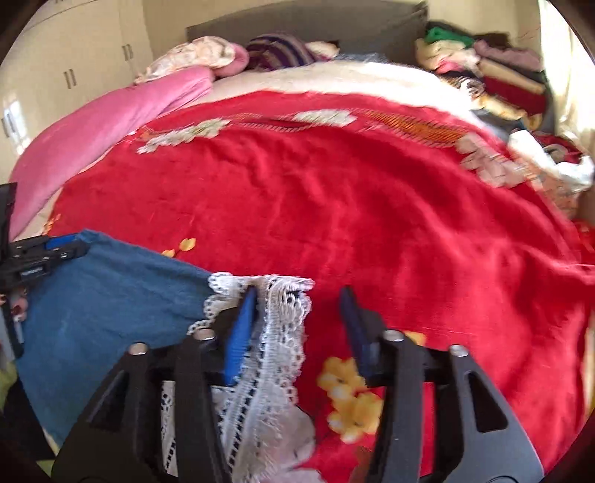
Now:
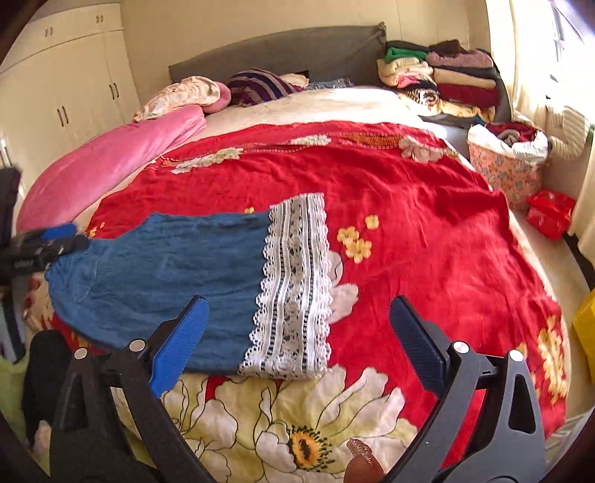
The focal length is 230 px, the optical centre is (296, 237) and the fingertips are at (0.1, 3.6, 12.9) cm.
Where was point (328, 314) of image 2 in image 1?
out of view
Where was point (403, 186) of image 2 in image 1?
[476, 243]
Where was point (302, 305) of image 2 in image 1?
out of view
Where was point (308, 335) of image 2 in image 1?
out of view
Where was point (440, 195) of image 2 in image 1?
[527, 268]
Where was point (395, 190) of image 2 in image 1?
[463, 251]
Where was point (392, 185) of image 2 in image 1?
[457, 237]
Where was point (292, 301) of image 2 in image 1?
out of view
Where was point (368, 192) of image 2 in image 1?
[412, 250]
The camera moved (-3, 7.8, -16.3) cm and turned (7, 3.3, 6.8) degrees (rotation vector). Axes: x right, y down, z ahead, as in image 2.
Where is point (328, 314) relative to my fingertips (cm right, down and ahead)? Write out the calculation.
Same point in image 1: out of view, so can't triangulate
Depth by eye ~ 18.5 cm
Right of the camera ~ 2.6 cm
Down from the camera ~ 6.5 cm
From the fingertips = (right, down, depth) - fingertips = (2.6, 6.5, 18.5) - (0.1, 3.6, 12.9) = (2.5, 2.9, 5.6) cm
Between the fingers? no
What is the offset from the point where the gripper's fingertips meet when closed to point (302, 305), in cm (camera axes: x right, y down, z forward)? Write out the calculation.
Same point in image 1: out of view, so can't triangulate
Depth by eye ~ 18.6 cm
Right of the camera ~ 0.4 cm
Down from the camera ~ 5.7 cm
From the fingertips = (right, down, depth) - fingertips = (0.4, 5.7, 18.6) - (0.1, 3.6, 12.9) = (0.3, 2.1, 5.7) cm
Between the fingers? no
